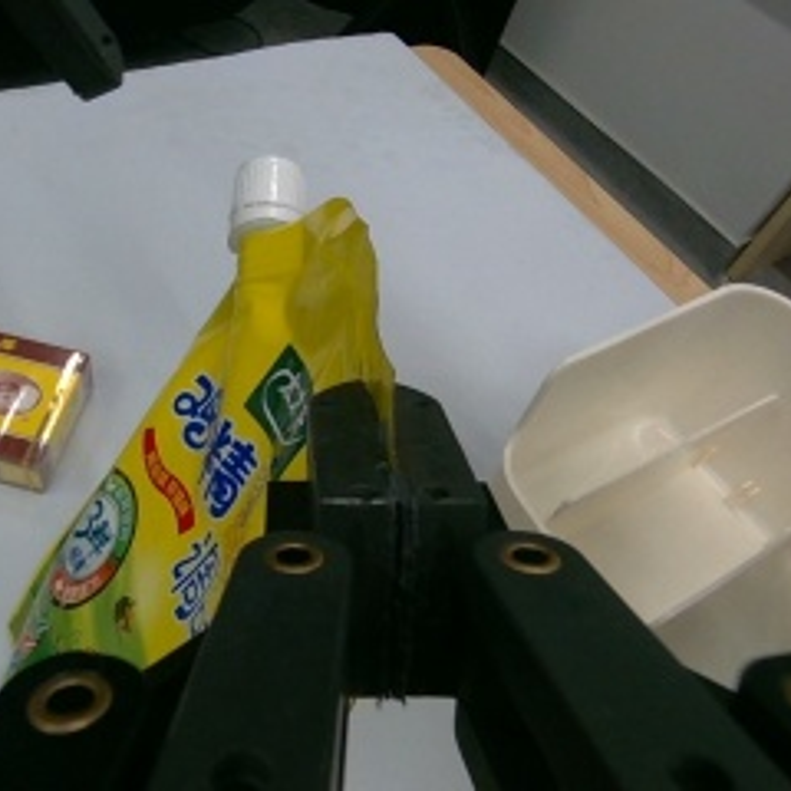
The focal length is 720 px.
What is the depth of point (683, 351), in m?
0.312
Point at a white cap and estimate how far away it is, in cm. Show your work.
Location: (268, 186)
Edges: (236, 202), (304, 209)
Apparent span = sqrt((304 - 236)^2 + (209 - 202)^2) = 68 px
Real span ≈ 1.8 cm
Distance from the camera = focal length * real span / apparent span = 720 * 1.8 / 68 = 19.1 cm
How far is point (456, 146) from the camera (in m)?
0.485
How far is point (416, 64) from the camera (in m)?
0.539
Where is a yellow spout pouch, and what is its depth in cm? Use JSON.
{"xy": [120, 601], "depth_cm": 18.3}
